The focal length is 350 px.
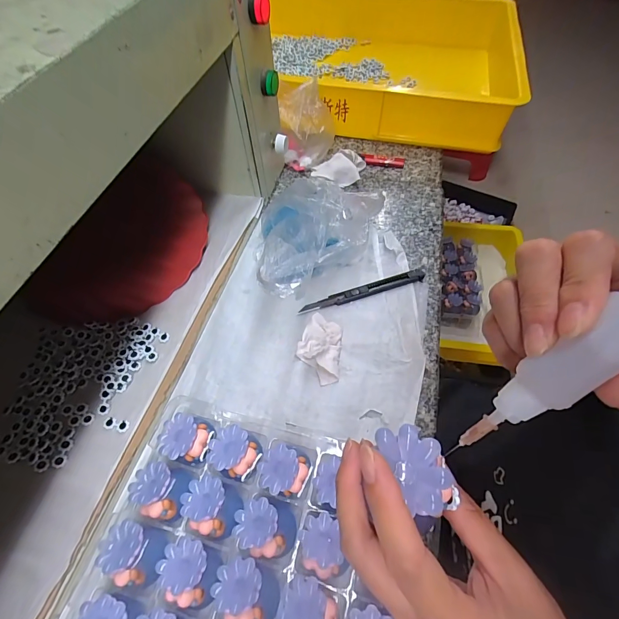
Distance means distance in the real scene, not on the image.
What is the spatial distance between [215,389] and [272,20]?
1465 millimetres

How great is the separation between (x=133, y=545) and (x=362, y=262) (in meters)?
0.381

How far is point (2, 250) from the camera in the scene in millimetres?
181

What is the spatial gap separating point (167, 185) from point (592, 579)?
482 millimetres

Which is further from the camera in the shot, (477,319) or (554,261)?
(477,319)

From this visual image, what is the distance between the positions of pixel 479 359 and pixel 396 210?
1.859ft

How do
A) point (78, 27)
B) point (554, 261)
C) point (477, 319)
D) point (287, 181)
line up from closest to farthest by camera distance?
point (554, 261) → point (78, 27) → point (287, 181) → point (477, 319)

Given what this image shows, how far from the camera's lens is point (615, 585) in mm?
160

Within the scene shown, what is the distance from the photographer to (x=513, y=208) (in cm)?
187.6

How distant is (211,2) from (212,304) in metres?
0.296

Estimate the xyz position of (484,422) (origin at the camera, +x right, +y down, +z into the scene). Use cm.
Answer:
(8.0, 5.1, 15.9)

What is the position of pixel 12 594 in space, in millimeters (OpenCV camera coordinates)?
(-239, 229, 282)

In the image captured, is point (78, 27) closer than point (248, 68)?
Yes

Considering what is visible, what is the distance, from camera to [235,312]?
17.00 inches

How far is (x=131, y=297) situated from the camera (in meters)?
0.408

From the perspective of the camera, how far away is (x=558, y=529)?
18.3 cm

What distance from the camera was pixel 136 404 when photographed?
0.359m

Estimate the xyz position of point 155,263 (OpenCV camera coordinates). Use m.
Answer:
(-0.181, -0.054, 0.414)

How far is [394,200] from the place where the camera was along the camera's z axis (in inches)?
21.79

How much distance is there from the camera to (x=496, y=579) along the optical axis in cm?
14.7

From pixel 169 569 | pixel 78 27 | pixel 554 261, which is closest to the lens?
pixel 554 261

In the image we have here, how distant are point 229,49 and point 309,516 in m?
0.457

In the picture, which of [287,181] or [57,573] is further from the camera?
[287,181]
